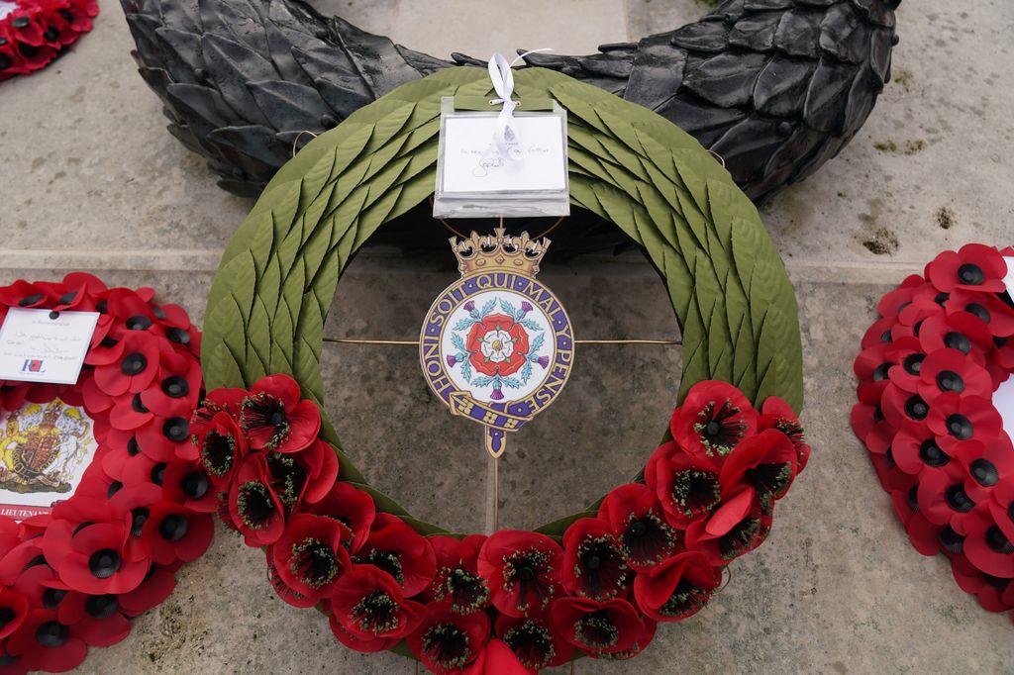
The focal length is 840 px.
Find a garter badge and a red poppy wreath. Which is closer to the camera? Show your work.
Garter badge: at (498, 337), depth ≈ 80.6 cm
Red poppy wreath: at (566, 555), depth ≈ 71.4 cm
Compare the depths: 71.4 < 80.6
Closer: red poppy wreath
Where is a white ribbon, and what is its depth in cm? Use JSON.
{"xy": [505, 98], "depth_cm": 86.3}
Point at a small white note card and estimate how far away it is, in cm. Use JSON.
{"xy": [500, 169], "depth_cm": 83.9}
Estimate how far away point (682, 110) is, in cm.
92.2
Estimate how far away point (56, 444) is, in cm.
95.6
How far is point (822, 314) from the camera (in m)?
1.08
